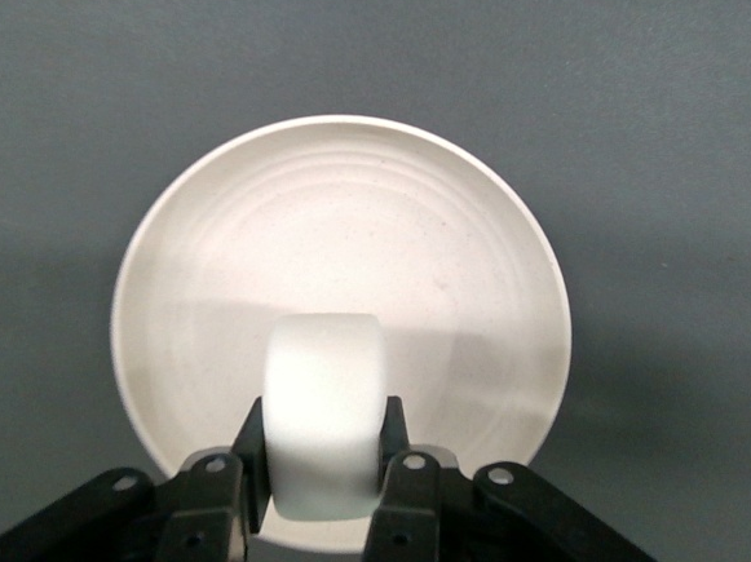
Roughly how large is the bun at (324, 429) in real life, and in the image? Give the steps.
Actual size ≈ 6.2 cm
Edges: (324, 314), (324, 521)
Apparent size = 521 − 314 = 207 px
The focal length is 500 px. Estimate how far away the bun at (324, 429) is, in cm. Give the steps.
Distance = focal length × actual size / apparent size = 500 × 6.2 / 207 = 15.0 cm
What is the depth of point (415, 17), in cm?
21.3
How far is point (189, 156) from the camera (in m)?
0.227
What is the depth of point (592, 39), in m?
0.212
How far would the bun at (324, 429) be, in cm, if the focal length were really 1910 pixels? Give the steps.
Distance = focal length × actual size / apparent size = 1910 × 6.2 / 207 = 57.2 cm
